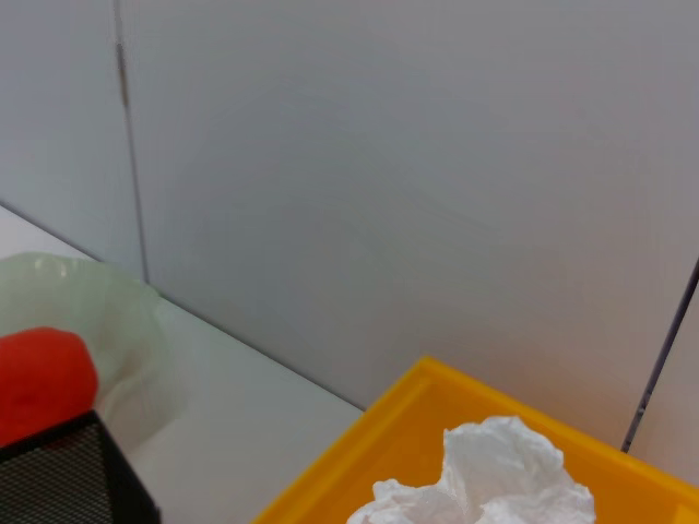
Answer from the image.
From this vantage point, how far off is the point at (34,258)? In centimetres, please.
about 51.6 centimetres

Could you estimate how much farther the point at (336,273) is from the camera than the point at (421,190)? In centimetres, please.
about 6.3 centimetres

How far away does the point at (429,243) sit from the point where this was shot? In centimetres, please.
about 38.3 centimetres

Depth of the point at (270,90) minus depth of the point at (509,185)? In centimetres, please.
about 6.7 centimetres

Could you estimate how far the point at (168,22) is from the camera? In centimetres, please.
about 43.6 centimetres

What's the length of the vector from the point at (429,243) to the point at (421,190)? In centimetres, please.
about 3.2 centimetres

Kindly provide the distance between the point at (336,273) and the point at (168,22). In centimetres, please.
about 19.7 centimetres

